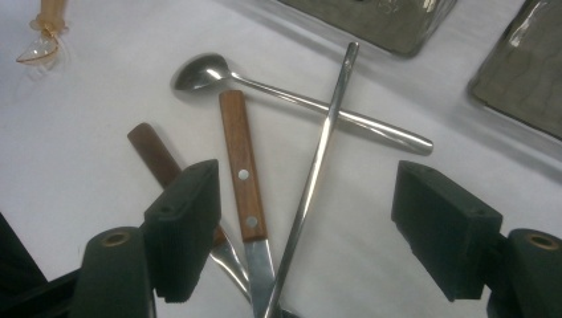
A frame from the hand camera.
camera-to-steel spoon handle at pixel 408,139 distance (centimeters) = 16.7
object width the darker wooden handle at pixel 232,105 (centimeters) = 1.3
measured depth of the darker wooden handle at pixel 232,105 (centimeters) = 18.3
